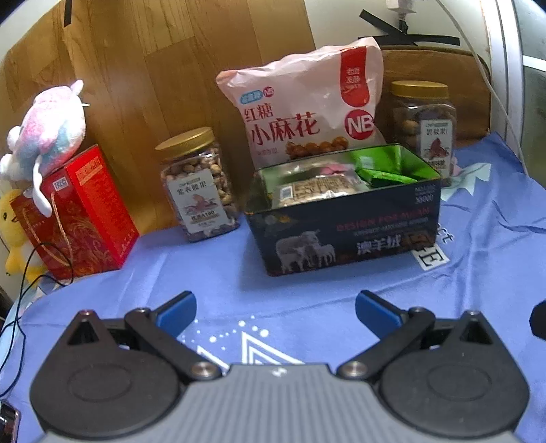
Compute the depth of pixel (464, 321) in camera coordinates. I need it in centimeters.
7.2 cm.
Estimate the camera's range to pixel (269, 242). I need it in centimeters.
24.6 cm.
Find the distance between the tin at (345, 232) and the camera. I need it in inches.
9.4 in.
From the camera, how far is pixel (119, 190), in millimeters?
406 mm.
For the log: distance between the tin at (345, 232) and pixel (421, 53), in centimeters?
35.0 cm.
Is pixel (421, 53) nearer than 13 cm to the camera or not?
No.
